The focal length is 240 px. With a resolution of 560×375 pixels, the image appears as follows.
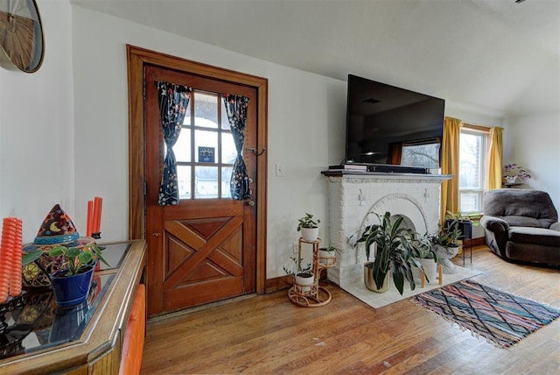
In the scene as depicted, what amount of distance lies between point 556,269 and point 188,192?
451 centimetres

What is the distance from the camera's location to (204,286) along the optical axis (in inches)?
85.0

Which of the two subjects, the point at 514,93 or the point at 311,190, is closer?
the point at 311,190

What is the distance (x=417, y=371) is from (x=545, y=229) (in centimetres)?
340

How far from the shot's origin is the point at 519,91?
3.88 m

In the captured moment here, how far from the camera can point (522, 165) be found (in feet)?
14.4

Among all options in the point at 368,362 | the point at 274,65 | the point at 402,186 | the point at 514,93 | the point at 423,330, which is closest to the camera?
the point at 368,362

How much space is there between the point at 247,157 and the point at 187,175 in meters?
0.57

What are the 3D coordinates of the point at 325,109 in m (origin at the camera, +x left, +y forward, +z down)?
(-0.50, 2.70, -0.88)

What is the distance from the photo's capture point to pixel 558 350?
1.64 metres

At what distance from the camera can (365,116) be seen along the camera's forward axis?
2654mm

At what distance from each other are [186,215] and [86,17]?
1.58 metres

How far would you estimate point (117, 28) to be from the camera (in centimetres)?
178

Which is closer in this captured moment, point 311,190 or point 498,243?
point 311,190

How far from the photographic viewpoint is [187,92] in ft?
6.63

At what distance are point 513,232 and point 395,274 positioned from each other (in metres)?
2.35

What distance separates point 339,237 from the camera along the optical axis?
262 cm

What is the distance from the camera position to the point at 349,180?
2.59m

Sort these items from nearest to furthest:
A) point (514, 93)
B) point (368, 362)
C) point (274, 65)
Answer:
point (368, 362)
point (274, 65)
point (514, 93)

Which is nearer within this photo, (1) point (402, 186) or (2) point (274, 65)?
(2) point (274, 65)

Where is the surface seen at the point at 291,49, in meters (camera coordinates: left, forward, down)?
(-0.11, 2.29, -1.31)

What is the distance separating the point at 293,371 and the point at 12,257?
4.77 ft

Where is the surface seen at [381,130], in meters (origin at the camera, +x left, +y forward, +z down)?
(-1.17, 2.78, -0.65)
